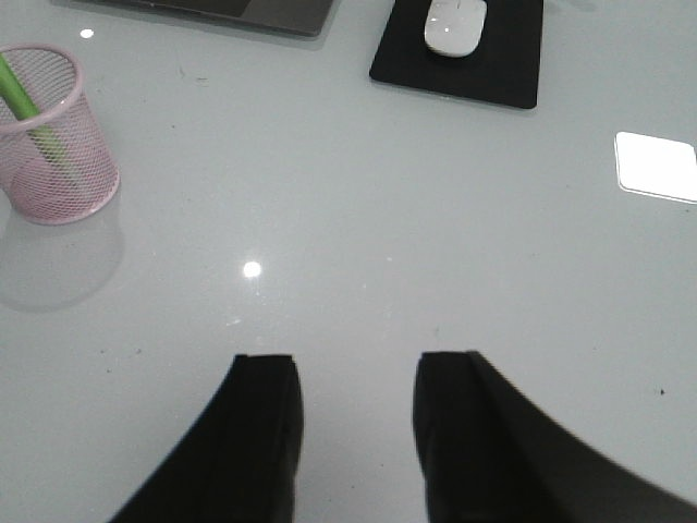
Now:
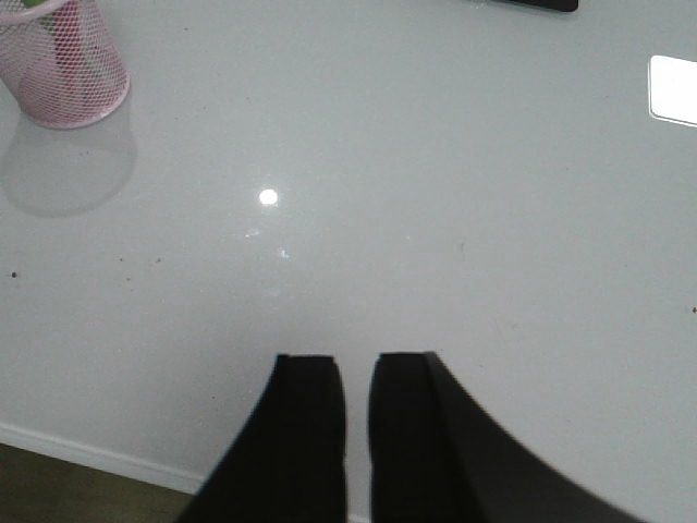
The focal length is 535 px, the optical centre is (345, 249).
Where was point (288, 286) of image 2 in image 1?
hidden
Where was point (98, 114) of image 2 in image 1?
[88, 210]
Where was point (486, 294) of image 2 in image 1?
hidden
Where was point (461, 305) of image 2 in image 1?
hidden
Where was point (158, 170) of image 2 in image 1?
[145, 260]
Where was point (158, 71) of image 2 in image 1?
[148, 166]
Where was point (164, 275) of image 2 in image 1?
[150, 366]
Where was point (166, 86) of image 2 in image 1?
[155, 180]
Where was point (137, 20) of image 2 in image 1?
[129, 119]
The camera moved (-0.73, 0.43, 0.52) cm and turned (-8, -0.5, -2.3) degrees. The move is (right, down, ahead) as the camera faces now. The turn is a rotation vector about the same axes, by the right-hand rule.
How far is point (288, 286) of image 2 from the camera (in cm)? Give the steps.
Match in image 1: hidden, so can't triangulate
Depth by eye ≈ 34.3 cm
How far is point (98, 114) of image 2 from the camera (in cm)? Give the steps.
Match in image 1: (88, 210)
Lens distortion: small
With the camera's turn undone = (88, 210) rotated by (8, 0.5, 2.3) degrees = (92, 123)
Shift in y = 123 − 114 = 9 px, too small to triangulate
Depth by eye ≈ 39.6 cm
